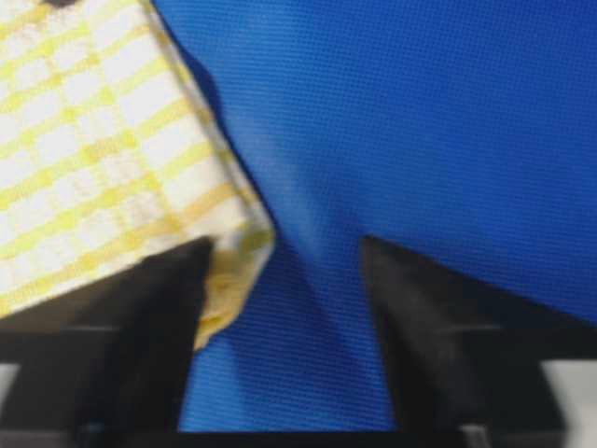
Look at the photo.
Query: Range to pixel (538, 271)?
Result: 17.5 cm.
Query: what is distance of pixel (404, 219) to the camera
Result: 17.9 cm.
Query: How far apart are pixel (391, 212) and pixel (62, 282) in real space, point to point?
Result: 9.9 cm.
